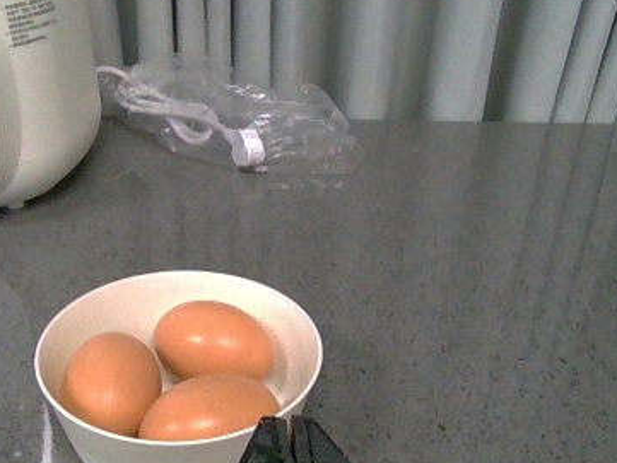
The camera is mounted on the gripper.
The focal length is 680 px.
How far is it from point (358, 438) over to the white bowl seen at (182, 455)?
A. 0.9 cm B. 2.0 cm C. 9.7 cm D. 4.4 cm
C
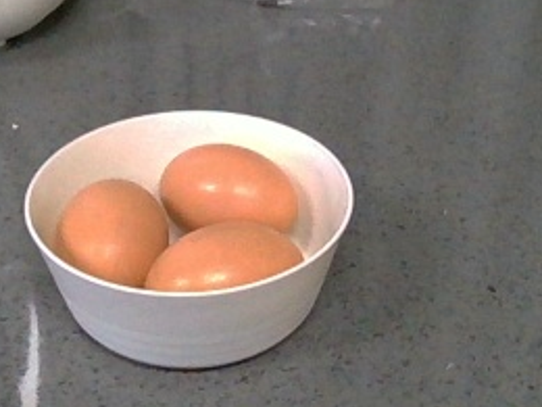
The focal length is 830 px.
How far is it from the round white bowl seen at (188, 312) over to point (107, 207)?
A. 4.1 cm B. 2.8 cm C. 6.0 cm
C
